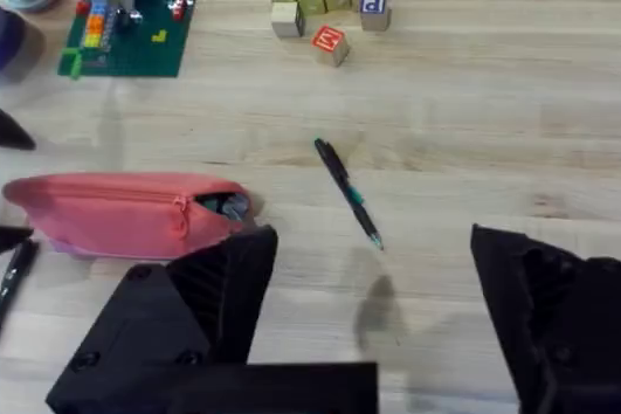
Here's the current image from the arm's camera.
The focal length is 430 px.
Prompt: In this image, which is closer: the bag or the pen located at 328,156?
Response: bag

Prompt: I'd like to know the width of the bag. [cm] Just the number.
Response: 8.6

Prompt: The bag located at 133,215 from the green baseplate located at 138,57, distance? [cm] Just the number.
Response: 25.6

